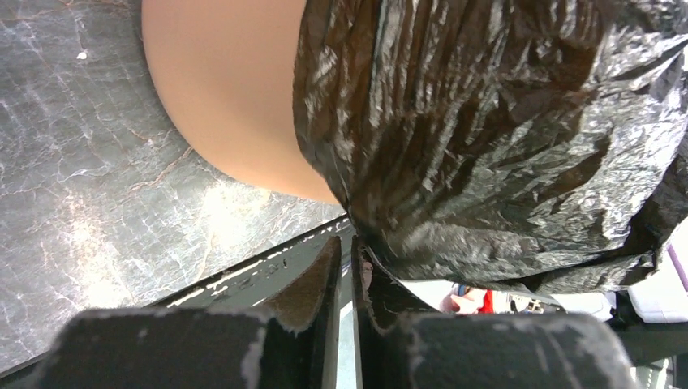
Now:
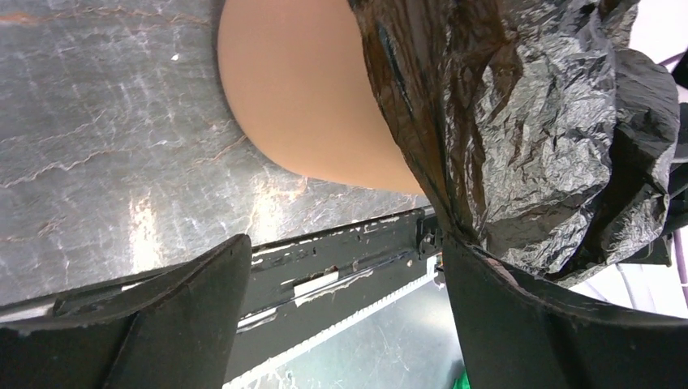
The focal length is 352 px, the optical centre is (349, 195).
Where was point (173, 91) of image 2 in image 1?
[86, 103]
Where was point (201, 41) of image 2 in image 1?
[118, 30]
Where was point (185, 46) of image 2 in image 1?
[95, 39]
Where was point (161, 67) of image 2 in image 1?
[63, 71]
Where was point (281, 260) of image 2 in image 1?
[248, 281]
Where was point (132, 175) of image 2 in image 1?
[41, 222]
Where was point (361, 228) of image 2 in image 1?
[333, 228]
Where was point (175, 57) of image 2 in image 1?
[82, 55]
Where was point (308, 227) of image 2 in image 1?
[276, 238]
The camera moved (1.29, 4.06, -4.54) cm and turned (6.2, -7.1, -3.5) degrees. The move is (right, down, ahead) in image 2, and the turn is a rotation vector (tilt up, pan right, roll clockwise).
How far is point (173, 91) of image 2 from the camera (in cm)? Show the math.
In image 1: (86, 103)
Lens distortion: small
Without the rotation = (86, 103) rotated by (-6.2, 7.1, 3.5) degrees = (158, 135)
Shift in y = 135 − 91 = 44 px
Pixels from centre = 135 − 195 = -60 px
Depth = (focal length × move down − pixels from centre × move ahead) ÷ shift = (352 × 4.06 − (-60) × (-4.54)) ÷ 44 = (1429.12 − 272.4) ÷ 44 = 1156.72 ÷ 44 = 26.3 cm
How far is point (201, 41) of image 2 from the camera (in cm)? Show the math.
In image 1: (118, 30)
Lens distortion: small
Without the rotation = (118, 30) rotated by (-6.2, 7.1, 3.5) degrees = (192, 72)
Shift in y = 72 − 41 = 31 px
Pixels from centre = 72 − 195 = -123 px
Depth = (focal length × move down − pixels from centre × move ahead) ÷ shift = (352 × 4.06 − (-123) × (-4.54)) ÷ 31 = (1429.12 − 558.42) ÷ 31 = 870.7 ÷ 31 = 28.1 cm
